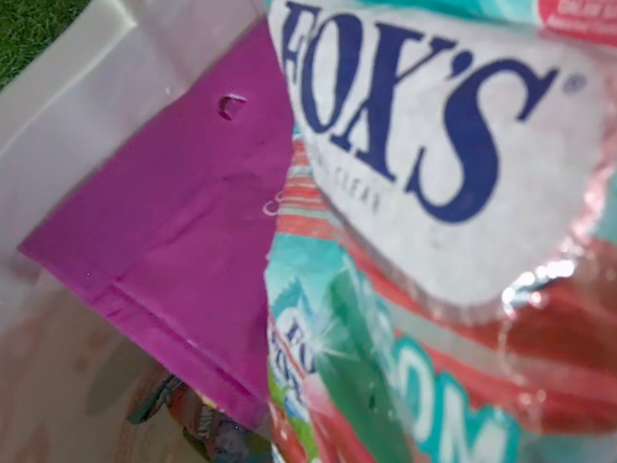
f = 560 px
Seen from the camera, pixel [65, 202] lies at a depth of 17.0 centimeters.
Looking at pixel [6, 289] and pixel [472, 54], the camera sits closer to pixel [472, 54].
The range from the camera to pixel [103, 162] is 17.3 centimeters.
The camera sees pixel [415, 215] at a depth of 7.1 centimeters.
